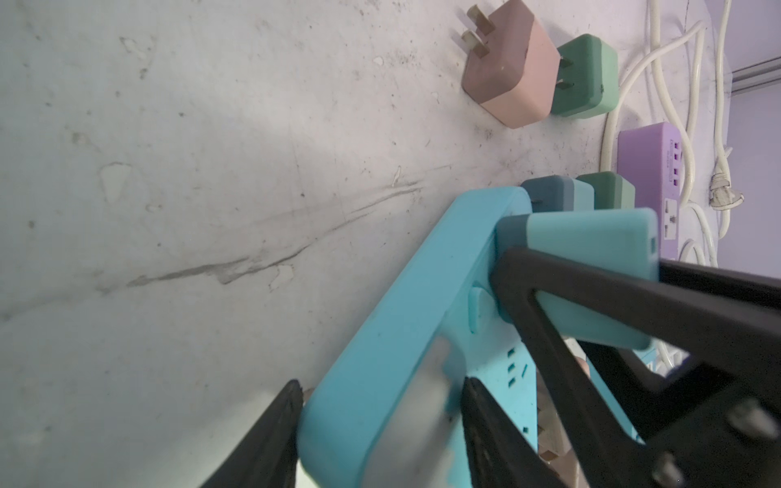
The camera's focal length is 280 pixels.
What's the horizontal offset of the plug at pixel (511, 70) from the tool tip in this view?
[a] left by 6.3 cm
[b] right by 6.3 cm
[b]

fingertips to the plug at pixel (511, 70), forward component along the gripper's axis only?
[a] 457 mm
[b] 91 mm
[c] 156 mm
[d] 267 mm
[b]

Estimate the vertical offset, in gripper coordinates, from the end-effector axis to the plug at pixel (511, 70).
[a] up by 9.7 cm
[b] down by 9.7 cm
[a]

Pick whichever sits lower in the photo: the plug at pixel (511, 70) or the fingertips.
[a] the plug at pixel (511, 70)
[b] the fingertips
[b]

